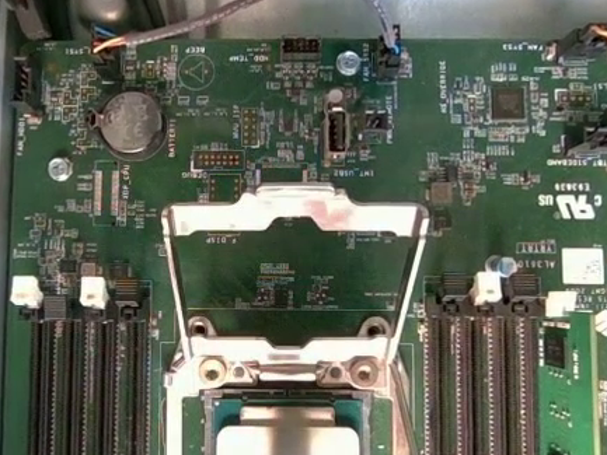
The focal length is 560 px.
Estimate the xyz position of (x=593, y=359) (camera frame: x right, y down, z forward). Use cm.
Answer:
(7.5, 3.4, 14.7)

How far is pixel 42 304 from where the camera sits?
0.520 ft

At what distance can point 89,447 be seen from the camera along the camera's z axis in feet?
0.539

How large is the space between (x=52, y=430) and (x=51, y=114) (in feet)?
0.337

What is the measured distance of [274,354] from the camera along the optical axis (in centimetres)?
16.6

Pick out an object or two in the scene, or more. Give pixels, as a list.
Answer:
- cpu cover [296, 205]

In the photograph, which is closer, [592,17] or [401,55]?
[401,55]

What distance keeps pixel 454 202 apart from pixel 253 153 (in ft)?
0.220

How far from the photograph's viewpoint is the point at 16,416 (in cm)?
16.4

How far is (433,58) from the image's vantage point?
0.619ft

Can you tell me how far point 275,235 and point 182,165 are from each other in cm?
3.8

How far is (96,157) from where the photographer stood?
17.8cm

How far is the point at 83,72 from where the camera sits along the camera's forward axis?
0.181 metres

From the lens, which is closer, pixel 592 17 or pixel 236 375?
pixel 236 375

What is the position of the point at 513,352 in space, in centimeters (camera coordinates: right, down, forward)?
(6.4, 3.8, 17.4)

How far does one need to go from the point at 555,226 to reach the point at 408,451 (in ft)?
0.281

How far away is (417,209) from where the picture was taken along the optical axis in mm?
128

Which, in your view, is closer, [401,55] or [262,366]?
[262,366]
